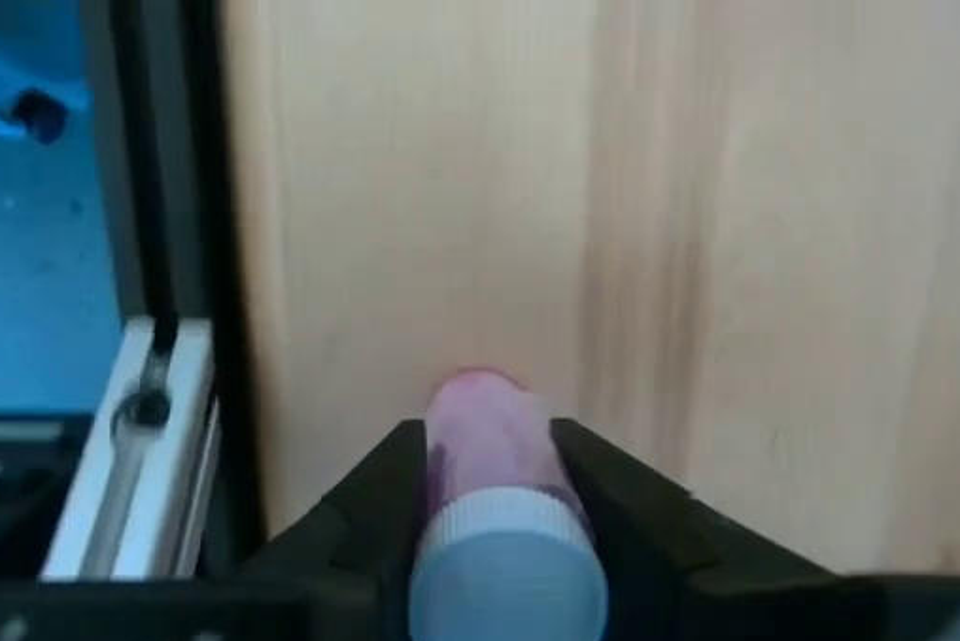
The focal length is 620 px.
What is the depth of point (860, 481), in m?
0.130
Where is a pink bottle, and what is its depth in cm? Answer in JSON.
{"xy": [507, 592], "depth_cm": 7.0}
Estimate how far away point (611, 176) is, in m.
0.118
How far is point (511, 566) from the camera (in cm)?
6.9
